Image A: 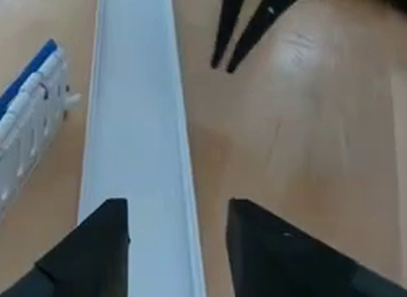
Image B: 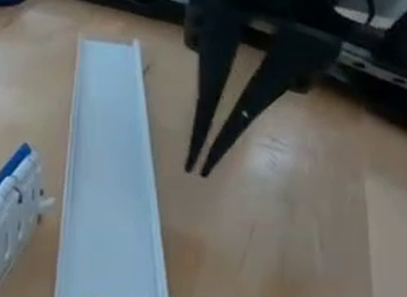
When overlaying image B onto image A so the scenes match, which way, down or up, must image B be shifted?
up
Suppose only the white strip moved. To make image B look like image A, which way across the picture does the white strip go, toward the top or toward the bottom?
toward the top
